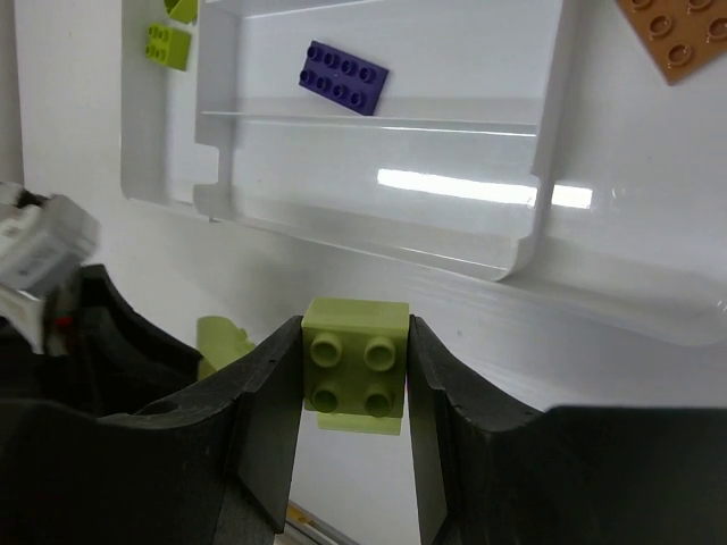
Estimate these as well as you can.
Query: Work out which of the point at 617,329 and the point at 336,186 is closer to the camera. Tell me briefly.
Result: The point at 617,329, I think.
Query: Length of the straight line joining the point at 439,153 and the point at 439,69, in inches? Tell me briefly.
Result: Around 1.9 inches.
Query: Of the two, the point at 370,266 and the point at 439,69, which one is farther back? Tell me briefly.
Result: The point at 370,266 is the more distant one.
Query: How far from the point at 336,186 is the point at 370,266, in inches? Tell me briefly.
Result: It's about 2.4 inches.
